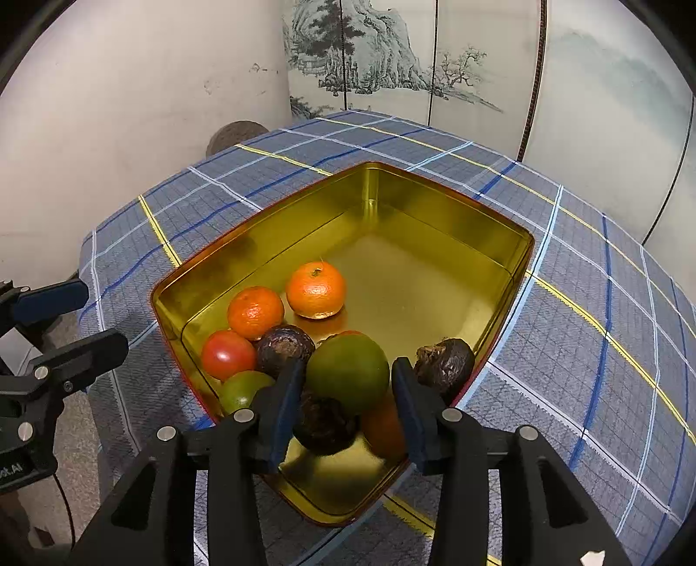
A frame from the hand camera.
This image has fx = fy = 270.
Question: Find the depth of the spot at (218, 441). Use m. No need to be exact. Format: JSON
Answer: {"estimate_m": 0.06}

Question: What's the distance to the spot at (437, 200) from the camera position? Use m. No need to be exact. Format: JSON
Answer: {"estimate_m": 0.22}

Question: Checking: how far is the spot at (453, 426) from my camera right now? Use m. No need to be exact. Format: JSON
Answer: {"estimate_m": 0.07}

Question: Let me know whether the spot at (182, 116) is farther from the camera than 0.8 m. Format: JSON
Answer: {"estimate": true}

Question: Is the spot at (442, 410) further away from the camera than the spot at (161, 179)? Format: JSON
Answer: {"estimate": false}

